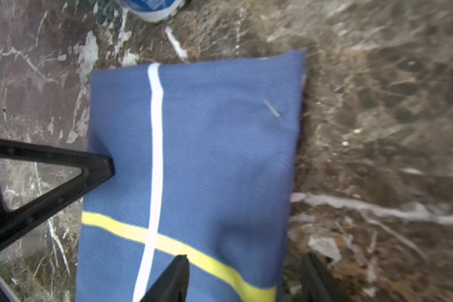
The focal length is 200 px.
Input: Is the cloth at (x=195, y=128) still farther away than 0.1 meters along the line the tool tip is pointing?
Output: No.
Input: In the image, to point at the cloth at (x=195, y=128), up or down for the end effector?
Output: up
